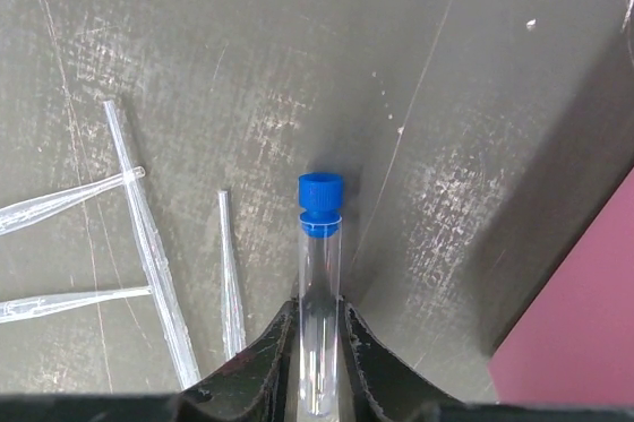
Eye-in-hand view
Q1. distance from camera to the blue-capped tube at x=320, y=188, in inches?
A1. Estimated at 4.8 inches.

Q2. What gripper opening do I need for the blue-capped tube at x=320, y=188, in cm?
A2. Maybe 1.2 centimeters.

